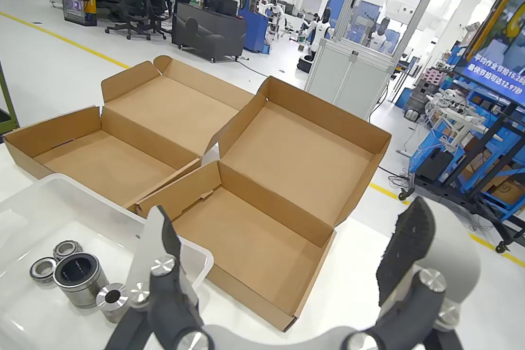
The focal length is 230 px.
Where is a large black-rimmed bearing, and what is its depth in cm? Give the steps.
Pixel: (79, 275)
Edges: (65, 257), (96, 295)
Size in pixels = sqrt((96 - 65)**2 + (295 - 257)**2) = 49 px
Physical size ~ 6.5 cm
Distance from the camera = focal length * physical size / size in pixels = 230 * 6.5 / 49 = 30.5 cm
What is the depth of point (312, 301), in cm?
41.9
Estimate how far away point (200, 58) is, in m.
3.240
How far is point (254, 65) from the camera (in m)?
3.812
